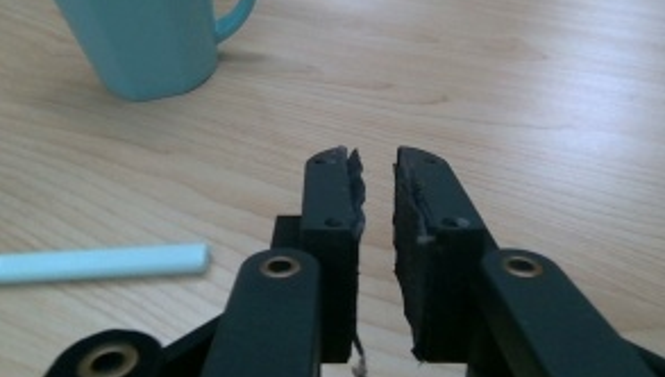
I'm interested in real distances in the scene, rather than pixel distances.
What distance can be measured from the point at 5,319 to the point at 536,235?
0.708 ft

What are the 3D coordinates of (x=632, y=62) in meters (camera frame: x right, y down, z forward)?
(0.179, -0.075, 0.290)

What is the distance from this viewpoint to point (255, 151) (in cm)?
25.1

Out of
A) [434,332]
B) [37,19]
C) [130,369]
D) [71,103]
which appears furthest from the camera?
[37,19]

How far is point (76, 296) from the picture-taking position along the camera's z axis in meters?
0.199

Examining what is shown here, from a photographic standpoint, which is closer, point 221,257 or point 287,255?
point 287,255

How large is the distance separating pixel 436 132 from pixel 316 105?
2.68 inches

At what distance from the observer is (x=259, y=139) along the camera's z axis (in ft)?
0.842

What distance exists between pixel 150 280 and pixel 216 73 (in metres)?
0.145

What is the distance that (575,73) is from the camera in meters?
0.284

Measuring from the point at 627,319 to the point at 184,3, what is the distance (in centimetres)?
24.4

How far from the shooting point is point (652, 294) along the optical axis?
0.616 ft

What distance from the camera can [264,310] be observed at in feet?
0.207

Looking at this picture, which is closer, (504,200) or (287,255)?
(287,255)

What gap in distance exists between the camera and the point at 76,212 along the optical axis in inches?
9.01

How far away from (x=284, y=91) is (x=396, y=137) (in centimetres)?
7.3

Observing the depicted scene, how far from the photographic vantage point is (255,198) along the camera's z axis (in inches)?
9.03

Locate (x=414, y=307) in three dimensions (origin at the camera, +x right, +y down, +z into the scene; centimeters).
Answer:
(1.4, 2.0, 8.6)

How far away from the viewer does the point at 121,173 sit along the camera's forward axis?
24.4 centimetres

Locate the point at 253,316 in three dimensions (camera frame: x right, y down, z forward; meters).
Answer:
(-0.010, 0.016, 0.062)

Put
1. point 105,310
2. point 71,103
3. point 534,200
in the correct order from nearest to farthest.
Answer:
point 105,310 < point 534,200 < point 71,103

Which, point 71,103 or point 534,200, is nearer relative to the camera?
point 534,200

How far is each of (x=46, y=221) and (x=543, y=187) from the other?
0.747ft
